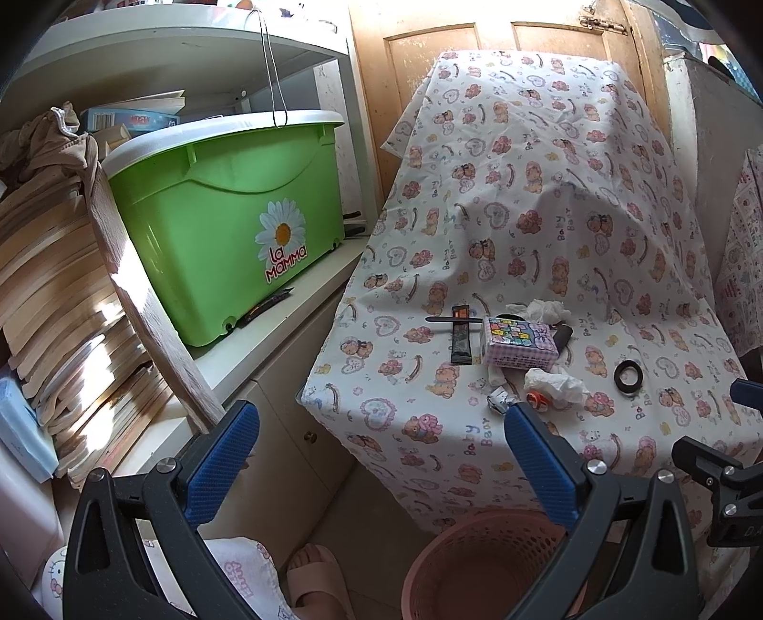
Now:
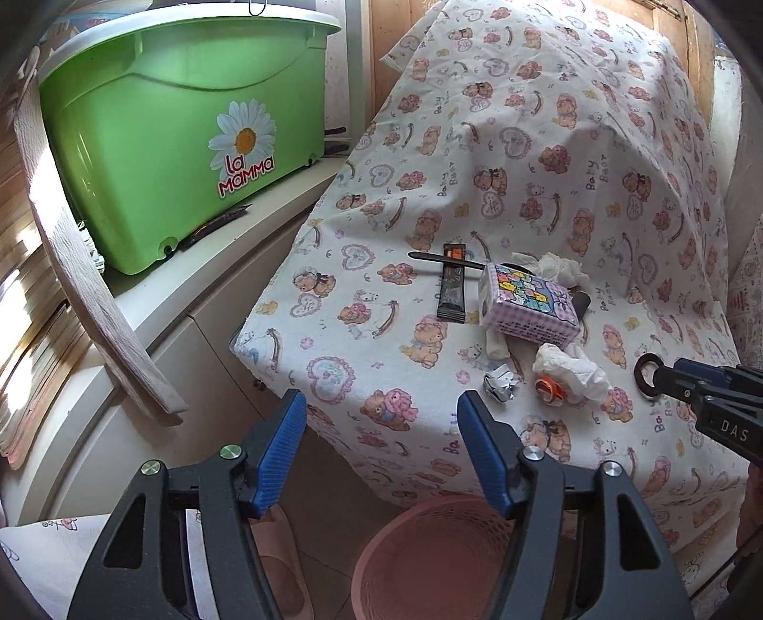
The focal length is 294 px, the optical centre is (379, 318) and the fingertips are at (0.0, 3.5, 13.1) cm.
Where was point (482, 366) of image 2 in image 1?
[487, 392]
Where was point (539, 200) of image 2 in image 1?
[522, 258]
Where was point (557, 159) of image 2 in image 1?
[531, 221]
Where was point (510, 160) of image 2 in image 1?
[495, 230]
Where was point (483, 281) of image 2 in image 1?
[482, 332]
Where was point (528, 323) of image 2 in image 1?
[516, 356]
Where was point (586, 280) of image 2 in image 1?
[568, 314]
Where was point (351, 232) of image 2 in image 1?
[379, 306]
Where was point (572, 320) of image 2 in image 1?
[551, 347]
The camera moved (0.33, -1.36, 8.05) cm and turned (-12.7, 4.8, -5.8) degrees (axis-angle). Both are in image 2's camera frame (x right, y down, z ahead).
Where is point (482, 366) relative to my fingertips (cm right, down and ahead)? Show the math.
In image 1: (487, 392)
Lens distortion: too large to triangulate
Depth ≈ 18.8 cm
Right of the camera ≈ 7.0 cm
Down from the camera ≈ 3.2 cm
From the fingertips = (right, down, depth) − fingertips = (7.0, 3.2, 18.8) − (0.0, 3.5, 13.1) = (7.0, -0.3, 5.7) cm
Between the fingers? no
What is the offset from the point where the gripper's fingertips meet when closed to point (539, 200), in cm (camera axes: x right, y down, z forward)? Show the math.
In image 1: (522, 258)
Lens distortion: too large to triangulate
Depth ≈ 24.4 cm
Right of the camera ≈ 16.0 cm
Down from the camera ≈ -11.8 cm
From the fingertips = (right, down, depth) − fingertips = (16.0, -11.8, 24.4) − (0.0, 3.5, 13.1) = (16.0, -15.3, 11.3) cm
Between the fingers? no
